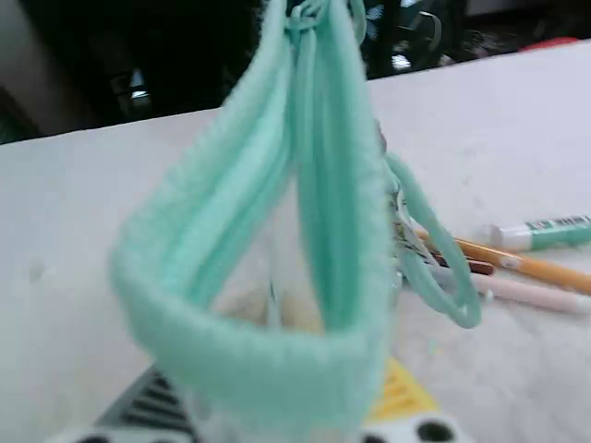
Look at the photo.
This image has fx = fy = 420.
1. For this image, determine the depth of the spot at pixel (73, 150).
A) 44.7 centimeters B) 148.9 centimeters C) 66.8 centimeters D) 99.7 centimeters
A
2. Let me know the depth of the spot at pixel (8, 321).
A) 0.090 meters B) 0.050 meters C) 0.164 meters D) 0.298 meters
D
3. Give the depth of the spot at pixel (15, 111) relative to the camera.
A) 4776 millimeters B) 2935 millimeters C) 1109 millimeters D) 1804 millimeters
C
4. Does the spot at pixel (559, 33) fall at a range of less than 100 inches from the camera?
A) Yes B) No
A
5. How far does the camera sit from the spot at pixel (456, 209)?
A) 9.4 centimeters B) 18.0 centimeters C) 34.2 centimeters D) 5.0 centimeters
C
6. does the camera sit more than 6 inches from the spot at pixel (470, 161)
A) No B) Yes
B
